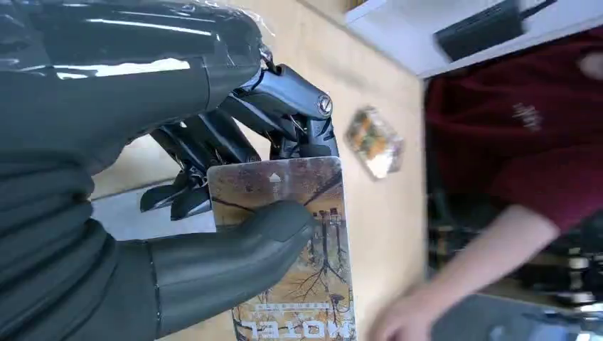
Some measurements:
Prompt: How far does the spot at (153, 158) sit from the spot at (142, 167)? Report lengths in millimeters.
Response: Roughly 10 mm.

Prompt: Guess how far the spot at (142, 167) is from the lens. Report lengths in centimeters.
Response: Roughly 20.8 cm.

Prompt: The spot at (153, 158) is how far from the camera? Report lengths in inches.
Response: Roughly 8.4 in.

